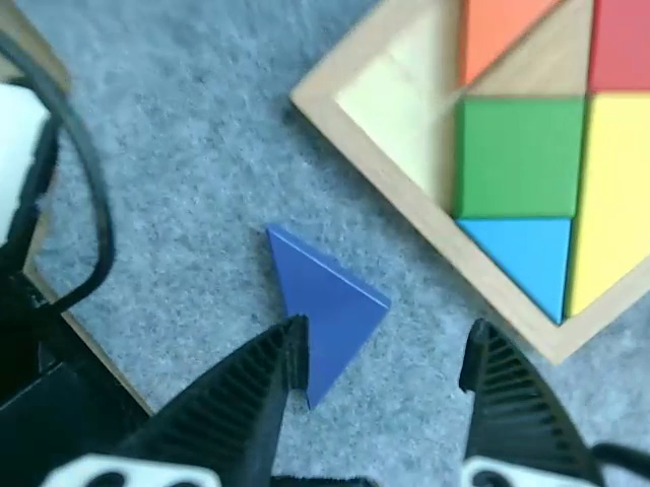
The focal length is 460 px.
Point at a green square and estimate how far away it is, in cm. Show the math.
Pixel: (518, 144)
Endpoints: (457, 157), (580, 157)
Span in pixels = 580 - 457 = 123 px
Actual span ≈ 3.5 cm
Depth = focal length · actual span / span in pixels = 460 · 3.5 / 123 = 13.1 cm
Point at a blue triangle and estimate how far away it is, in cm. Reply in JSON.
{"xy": [343, 309], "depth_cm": 14.4}
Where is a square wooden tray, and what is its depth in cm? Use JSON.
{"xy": [382, 95], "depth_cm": 13.8}
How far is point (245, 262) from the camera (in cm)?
14.9
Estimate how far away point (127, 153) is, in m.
0.144
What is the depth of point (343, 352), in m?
0.147
